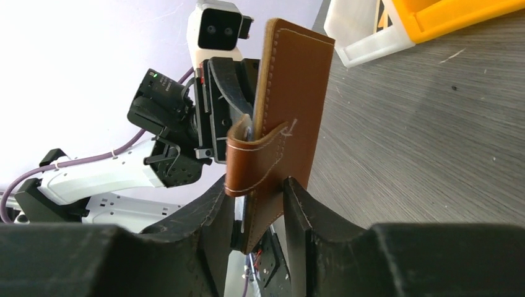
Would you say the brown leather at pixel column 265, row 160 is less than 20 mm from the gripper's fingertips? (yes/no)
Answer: No
